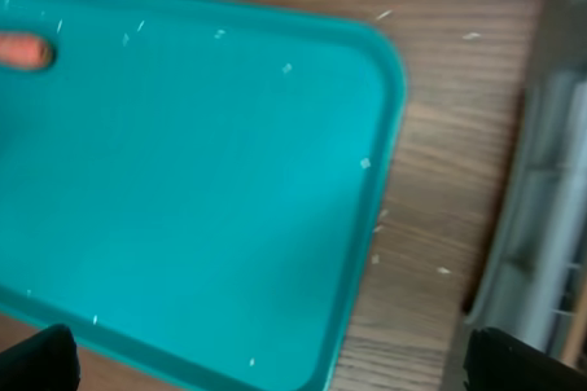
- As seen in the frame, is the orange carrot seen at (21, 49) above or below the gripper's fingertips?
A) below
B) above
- B
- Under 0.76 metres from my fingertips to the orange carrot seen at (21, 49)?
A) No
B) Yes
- B
